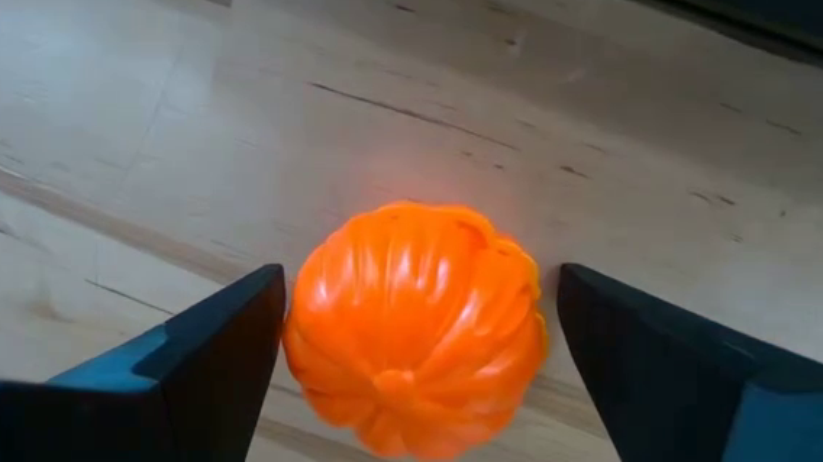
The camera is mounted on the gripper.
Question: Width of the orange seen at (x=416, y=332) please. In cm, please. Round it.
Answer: Close to 5 cm.

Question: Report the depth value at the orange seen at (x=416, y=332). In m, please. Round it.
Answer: The camera is 0.09 m from the orange seen at (x=416, y=332).

